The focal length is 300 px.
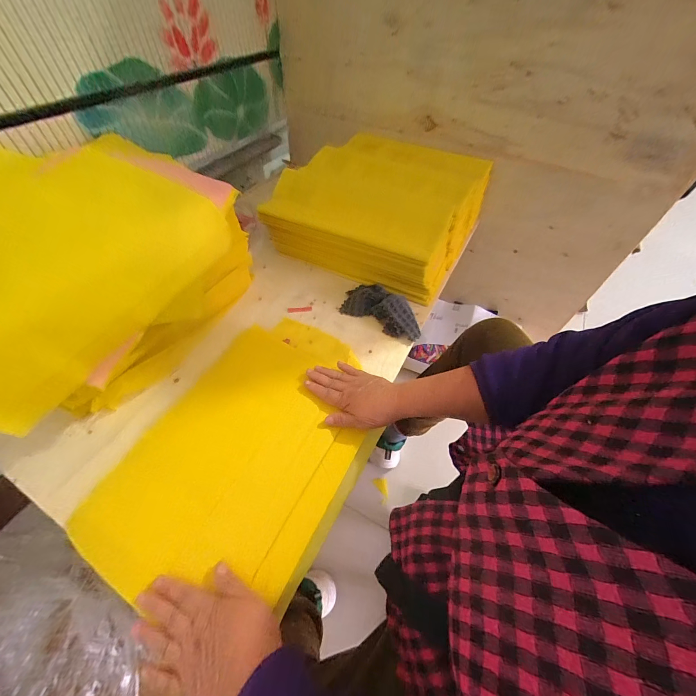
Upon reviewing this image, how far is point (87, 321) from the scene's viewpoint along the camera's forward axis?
34.8 cm

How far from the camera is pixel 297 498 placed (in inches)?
15.05

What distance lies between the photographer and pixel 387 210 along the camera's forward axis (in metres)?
0.67

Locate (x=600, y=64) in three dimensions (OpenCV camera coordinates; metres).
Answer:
(0.542, -0.608, 0.639)

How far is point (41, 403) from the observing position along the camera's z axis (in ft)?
1.06

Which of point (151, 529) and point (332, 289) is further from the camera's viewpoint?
point (332, 289)

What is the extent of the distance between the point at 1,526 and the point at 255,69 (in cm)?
125.6

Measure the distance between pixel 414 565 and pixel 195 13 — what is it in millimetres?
997

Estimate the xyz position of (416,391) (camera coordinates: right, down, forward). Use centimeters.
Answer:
(9.3, 5.9, 40.5)

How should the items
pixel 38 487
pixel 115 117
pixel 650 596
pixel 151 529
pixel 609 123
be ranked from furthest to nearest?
pixel 609 123 → pixel 115 117 → pixel 38 487 → pixel 151 529 → pixel 650 596

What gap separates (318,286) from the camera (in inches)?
25.30

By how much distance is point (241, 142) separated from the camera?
0.84 meters

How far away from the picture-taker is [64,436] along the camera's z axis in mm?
430

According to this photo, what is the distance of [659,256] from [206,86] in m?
1.13

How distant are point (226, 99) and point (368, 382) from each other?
783 millimetres

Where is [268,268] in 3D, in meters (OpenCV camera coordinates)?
(-0.176, -0.178, 0.663)

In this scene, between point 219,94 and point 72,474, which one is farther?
point 219,94

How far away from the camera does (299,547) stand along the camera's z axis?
0.35 metres

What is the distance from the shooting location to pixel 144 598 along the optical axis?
1.047 feet

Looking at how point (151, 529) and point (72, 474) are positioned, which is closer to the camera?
point (151, 529)

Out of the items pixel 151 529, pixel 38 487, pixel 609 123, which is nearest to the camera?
pixel 151 529

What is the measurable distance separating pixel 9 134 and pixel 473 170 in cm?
87.4

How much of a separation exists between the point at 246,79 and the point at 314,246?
1.789 ft
